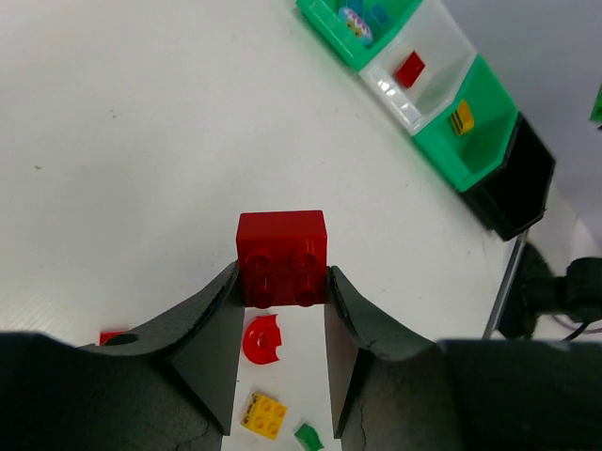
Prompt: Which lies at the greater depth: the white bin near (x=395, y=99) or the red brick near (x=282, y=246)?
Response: the white bin

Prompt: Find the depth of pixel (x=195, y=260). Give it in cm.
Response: 36.0 centimeters

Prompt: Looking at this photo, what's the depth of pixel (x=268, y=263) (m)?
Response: 0.128 meters

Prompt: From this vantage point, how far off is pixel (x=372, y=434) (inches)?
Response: 2.5 inches

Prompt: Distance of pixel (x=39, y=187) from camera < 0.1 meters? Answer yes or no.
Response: no

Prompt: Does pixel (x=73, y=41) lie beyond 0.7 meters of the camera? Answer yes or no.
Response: no

